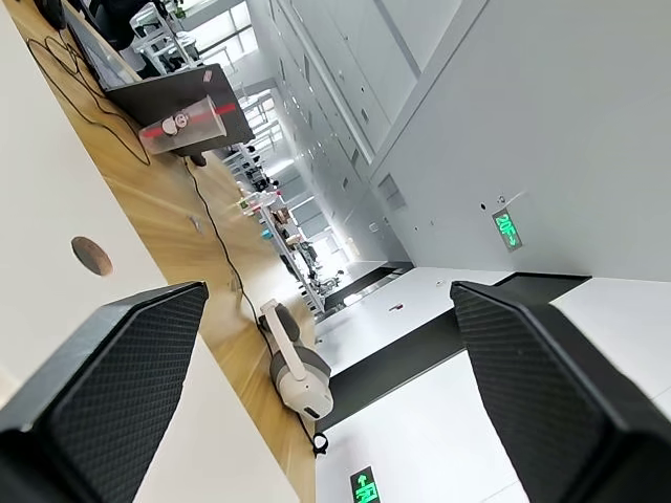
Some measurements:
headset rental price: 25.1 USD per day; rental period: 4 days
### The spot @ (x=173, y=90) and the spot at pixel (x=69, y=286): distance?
Around 55.9 centimetres, point to point.

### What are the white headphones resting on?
The white headphones are resting on the wooden floor.

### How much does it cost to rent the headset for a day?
Renting the headset costs 25.1 USD per day.

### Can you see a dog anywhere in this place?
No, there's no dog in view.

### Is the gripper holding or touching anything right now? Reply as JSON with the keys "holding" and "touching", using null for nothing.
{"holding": null, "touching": null}

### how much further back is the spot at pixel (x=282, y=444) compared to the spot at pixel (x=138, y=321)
46.9 centimetres farther.

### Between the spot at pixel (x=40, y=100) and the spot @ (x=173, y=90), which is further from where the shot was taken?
My answer is the spot @ (x=173, y=90).

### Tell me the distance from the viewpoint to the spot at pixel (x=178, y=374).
The camera is 8.9 centimetres from the spot at pixel (x=178, y=374).

